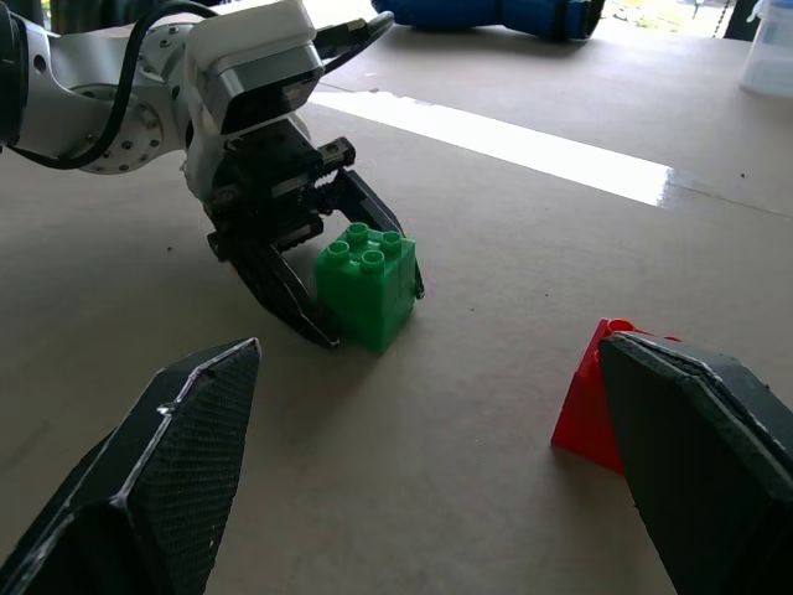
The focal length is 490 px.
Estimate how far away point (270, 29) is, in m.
0.18
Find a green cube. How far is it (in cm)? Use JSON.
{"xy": [364, 275], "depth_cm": 18.8}
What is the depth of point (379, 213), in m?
0.24
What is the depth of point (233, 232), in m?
0.22
